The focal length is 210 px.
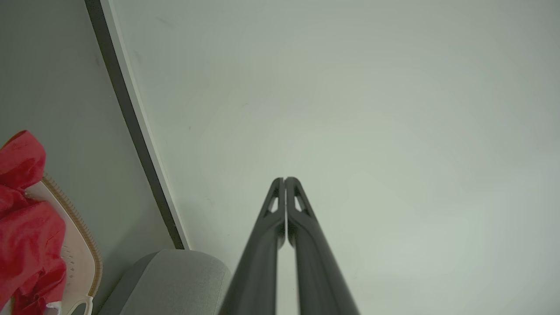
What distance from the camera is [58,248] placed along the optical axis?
1.172 feet

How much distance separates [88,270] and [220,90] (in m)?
0.509

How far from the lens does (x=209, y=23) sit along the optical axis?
51.8 cm

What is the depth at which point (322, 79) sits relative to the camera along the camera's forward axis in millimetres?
579

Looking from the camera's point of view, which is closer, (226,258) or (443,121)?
(443,121)

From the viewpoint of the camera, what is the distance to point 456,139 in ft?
2.132

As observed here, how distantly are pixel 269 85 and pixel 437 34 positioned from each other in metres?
0.440

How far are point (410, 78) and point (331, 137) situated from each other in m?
0.262

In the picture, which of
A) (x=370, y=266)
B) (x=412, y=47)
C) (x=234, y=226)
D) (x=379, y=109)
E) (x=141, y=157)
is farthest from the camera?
(x=370, y=266)

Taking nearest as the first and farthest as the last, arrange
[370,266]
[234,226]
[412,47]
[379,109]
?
[412,47]
[379,109]
[234,226]
[370,266]

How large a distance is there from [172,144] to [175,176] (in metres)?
0.132

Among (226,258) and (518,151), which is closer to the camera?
(518,151)

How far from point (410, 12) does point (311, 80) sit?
27.6 centimetres

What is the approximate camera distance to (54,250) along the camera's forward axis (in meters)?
0.347

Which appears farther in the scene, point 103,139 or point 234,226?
point 234,226

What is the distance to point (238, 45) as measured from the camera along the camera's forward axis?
54.3 centimetres

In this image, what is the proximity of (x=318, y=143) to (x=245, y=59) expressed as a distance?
324 millimetres

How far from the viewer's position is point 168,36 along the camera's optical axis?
53.5 cm

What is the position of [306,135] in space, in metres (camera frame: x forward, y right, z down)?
(0.666, 0.080, -0.097)

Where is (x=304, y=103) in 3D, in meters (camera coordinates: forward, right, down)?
(0.615, 0.070, -0.182)

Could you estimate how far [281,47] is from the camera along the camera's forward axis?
0.542 m

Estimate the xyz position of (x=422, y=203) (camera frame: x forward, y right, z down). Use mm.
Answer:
(785, 532, 138)

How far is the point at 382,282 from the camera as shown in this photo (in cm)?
105.6
